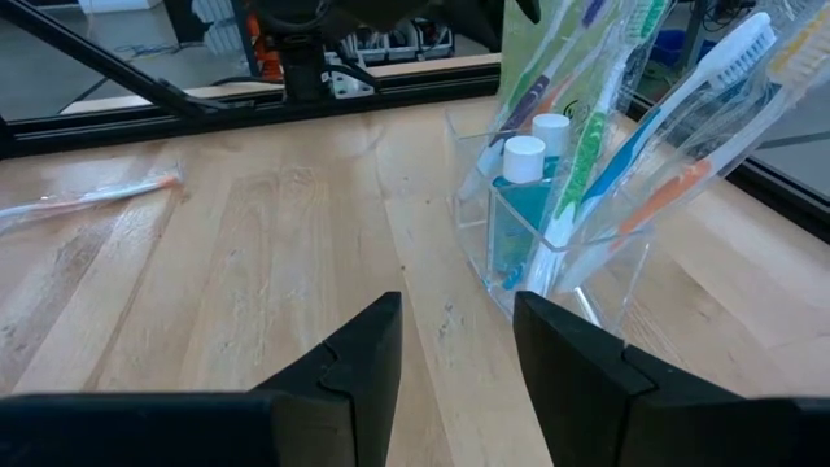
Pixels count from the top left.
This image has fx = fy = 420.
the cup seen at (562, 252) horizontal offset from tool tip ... Right 6.7 cm
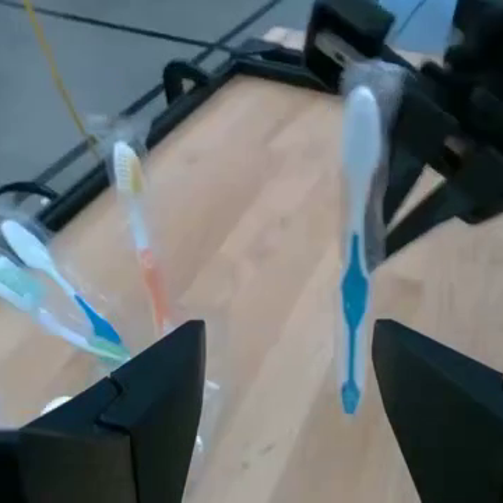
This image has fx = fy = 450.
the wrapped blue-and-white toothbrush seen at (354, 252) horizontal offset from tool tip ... Right 3.6 cm
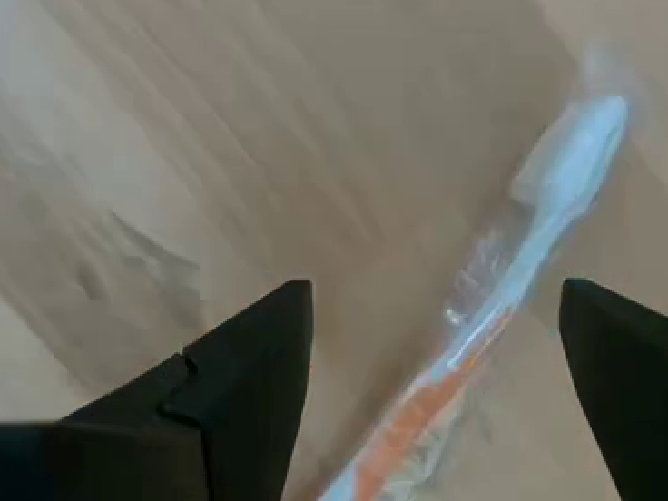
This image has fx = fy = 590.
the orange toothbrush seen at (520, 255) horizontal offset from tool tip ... Right 2.3 cm
